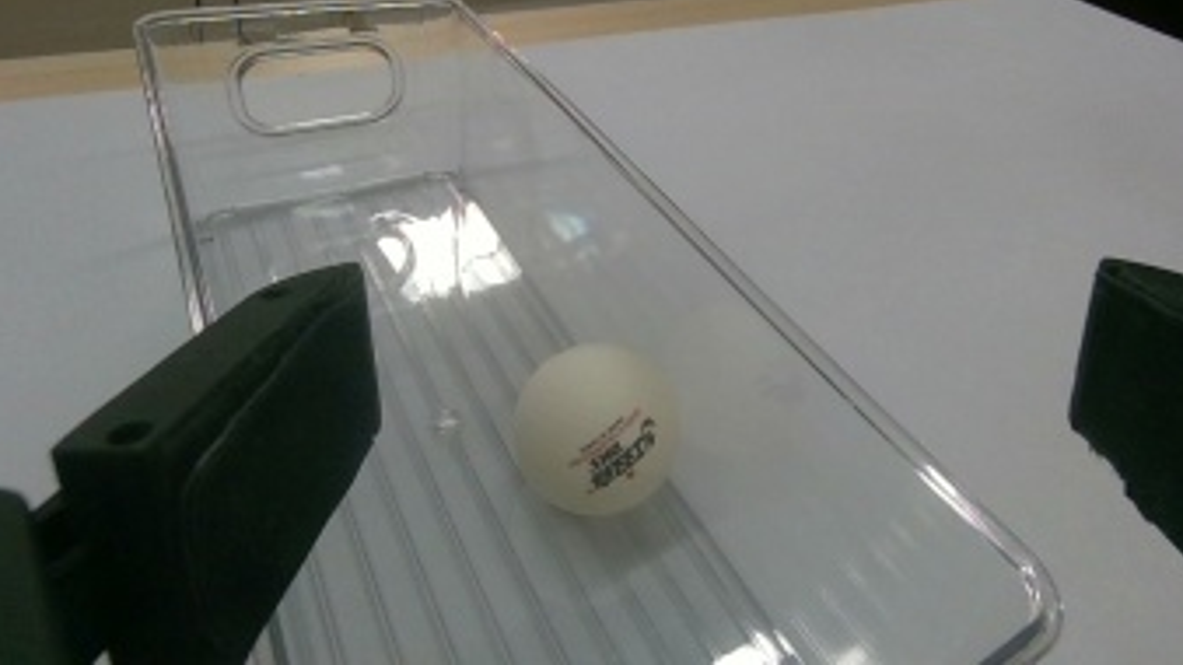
Q: Wider than 6 centimeters? I mean the white ping-pong ball. Answer yes or no.
A: no
